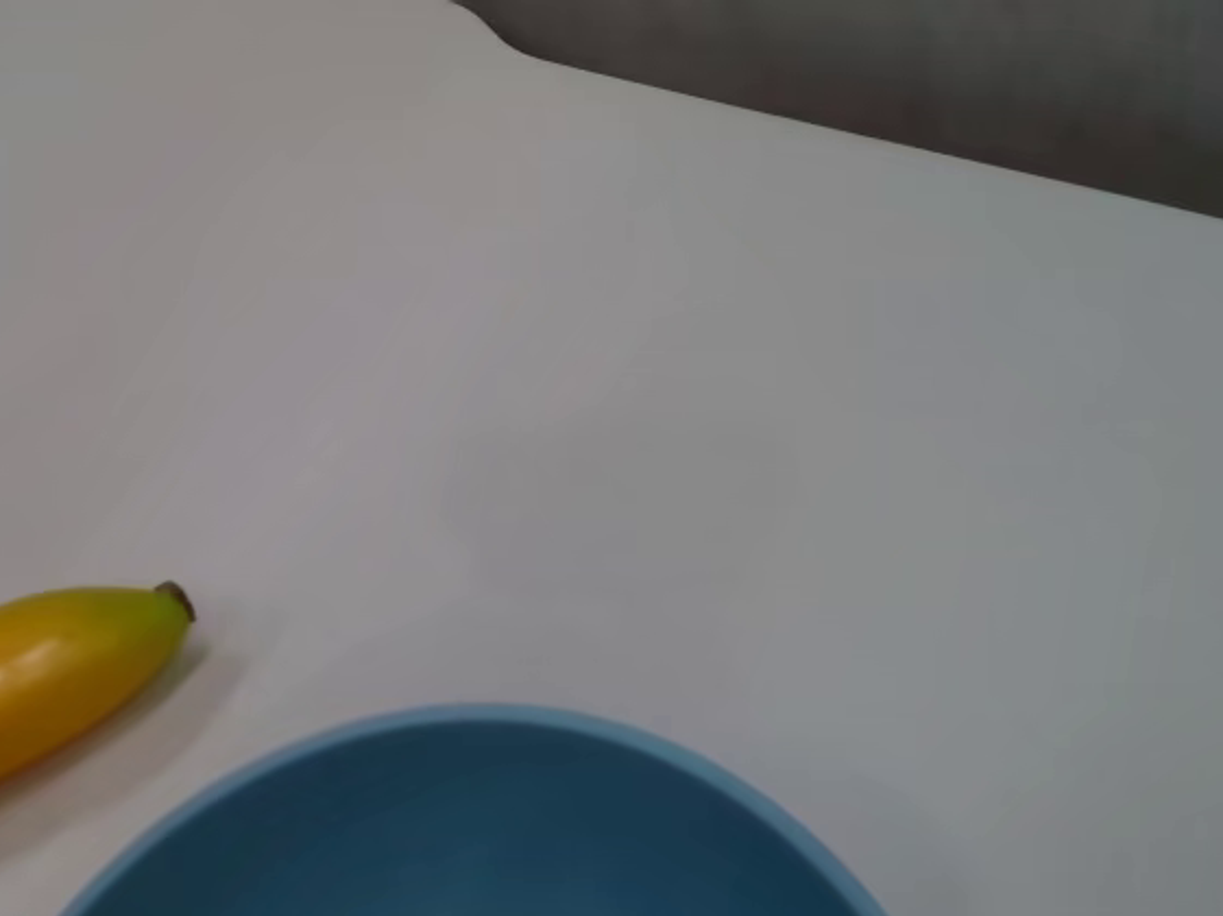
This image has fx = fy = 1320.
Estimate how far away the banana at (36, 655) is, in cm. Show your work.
Actual size: about 3.6 cm
Opposite edges: (8, 604), (80, 734)
Size in pixels = sqrt((80 - 8)^2 + (734 - 604)^2) = 149 px
Depth = focal length * actual size / size in pixels = 1320 * 3.6 / 149 = 31.9 cm
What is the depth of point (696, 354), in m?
0.417
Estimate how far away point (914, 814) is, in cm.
30.7
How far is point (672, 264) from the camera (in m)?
0.448
